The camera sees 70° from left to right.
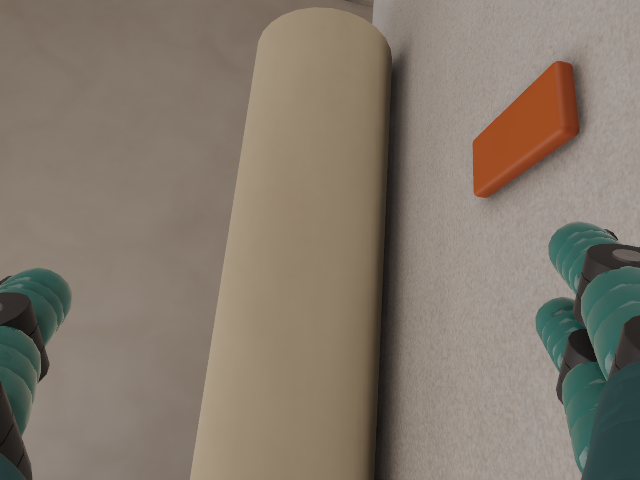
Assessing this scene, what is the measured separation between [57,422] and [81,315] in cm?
53.2

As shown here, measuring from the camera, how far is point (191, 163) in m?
2.80

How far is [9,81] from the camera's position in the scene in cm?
272.6

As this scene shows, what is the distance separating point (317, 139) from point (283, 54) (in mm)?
164

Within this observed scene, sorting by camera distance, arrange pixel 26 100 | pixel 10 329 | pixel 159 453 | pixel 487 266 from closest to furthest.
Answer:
pixel 10 329 → pixel 487 266 → pixel 159 453 → pixel 26 100

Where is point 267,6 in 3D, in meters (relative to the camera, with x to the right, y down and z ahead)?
(-0.376, -1.674, 3.262)

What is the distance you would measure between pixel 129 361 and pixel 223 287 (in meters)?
2.07

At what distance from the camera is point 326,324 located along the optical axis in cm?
55.6

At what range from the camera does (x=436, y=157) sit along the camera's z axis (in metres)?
0.55

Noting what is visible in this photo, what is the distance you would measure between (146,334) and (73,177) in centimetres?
101.5

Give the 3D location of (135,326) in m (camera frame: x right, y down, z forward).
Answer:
(-1.000, 0.469, 2.466)

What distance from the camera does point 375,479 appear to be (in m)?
0.60

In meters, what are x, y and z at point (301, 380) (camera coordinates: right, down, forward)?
(-0.022, 0.164, 0.530)

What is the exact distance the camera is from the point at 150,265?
257.5 centimetres

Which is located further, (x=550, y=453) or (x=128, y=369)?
(x=128, y=369)

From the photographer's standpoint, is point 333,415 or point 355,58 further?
point 355,58

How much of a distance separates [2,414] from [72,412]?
2653mm

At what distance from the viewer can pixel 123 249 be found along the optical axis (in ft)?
8.44

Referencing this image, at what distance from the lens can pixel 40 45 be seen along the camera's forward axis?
283.3cm

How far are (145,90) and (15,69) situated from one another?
75.4 cm

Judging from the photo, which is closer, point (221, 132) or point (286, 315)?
point (286, 315)

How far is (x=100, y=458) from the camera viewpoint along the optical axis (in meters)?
2.26

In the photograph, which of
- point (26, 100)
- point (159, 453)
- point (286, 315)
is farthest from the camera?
point (26, 100)
